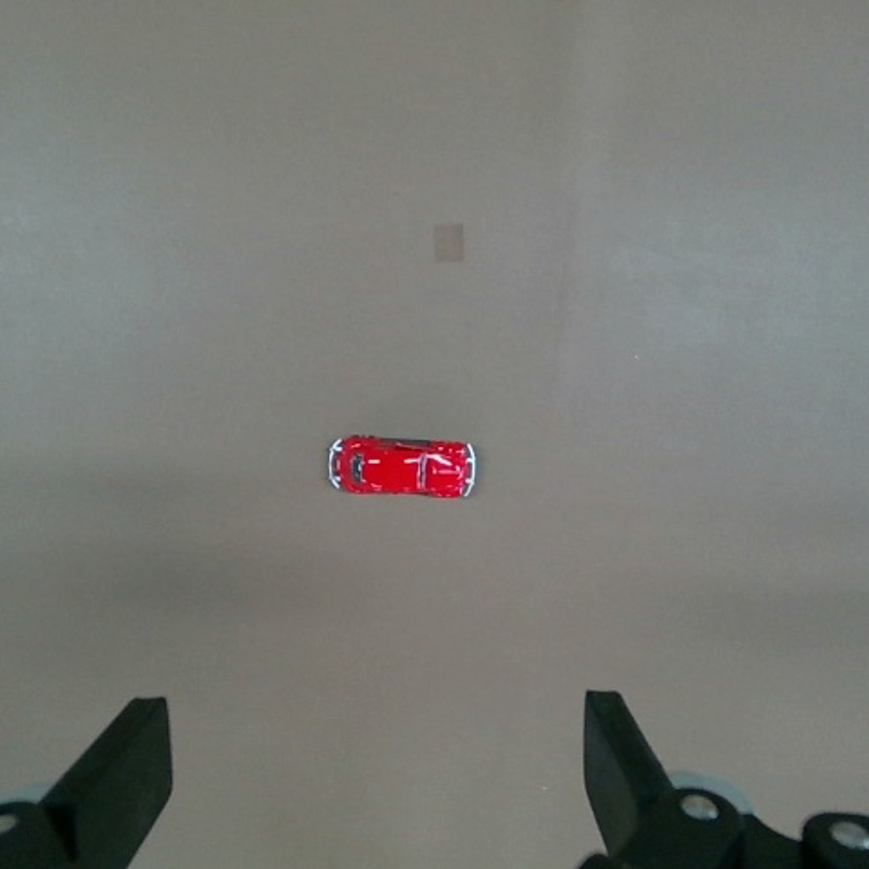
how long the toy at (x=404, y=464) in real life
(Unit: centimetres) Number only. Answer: 12.1
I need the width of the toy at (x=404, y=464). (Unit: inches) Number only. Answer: 1.7
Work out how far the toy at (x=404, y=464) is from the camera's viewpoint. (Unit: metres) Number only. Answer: 0.553
